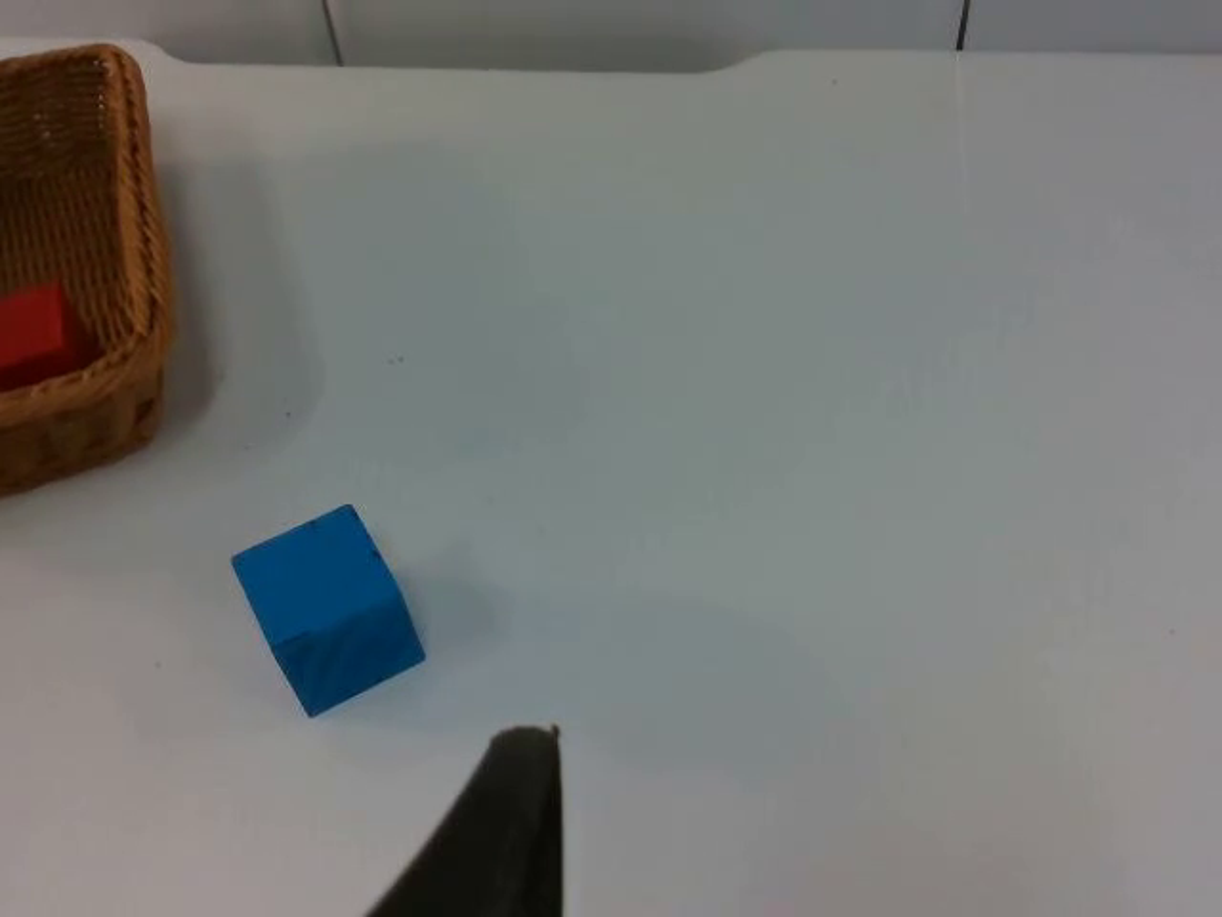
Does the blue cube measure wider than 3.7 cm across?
yes
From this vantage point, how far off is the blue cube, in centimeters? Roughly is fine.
42 cm
